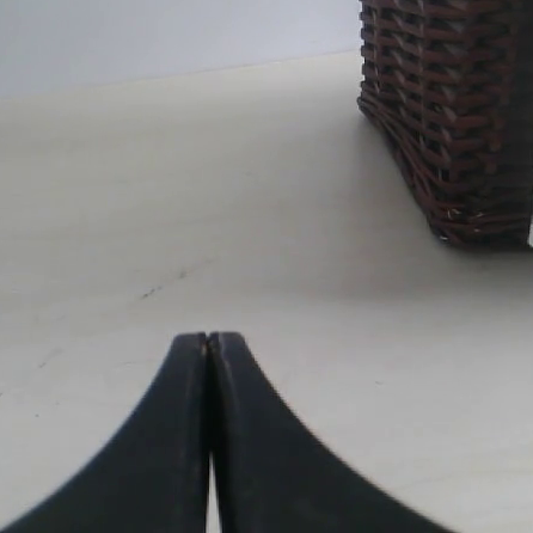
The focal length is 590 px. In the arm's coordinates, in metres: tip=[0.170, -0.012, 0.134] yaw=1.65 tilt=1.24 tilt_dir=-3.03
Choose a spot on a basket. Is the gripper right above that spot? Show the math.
Basket: pixel (454, 92)
Spot straight below the gripper: below the picture
Error right in the picture ≈ 0.141 m
Error up in the picture ≈ 0.244 m
Picture right, in the arm's axes = (cos(yaw), sin(yaw)) = (cos(1.65), sin(1.65)) = (-0.079, 0.997)
Picture up, in the arm's axes = (-sin(yaw), cos(yaw)) = (-0.997, -0.079)
Move = error right × picture right + error up × picture up = 0.141 × (-0.079, 0.997) + 0.244 × (-0.997, -0.079) = (-0.254, 0.121) m
Target = tip + move = (0.170, -0.012) + (-0.254, 0.121) = (-0.084, 0.109) m
Length of the move = √((-0.254)² + 0.121²) = 0.281 m
Lined up (within 0.02 m)? 0.281 ≥ 0.02, so no
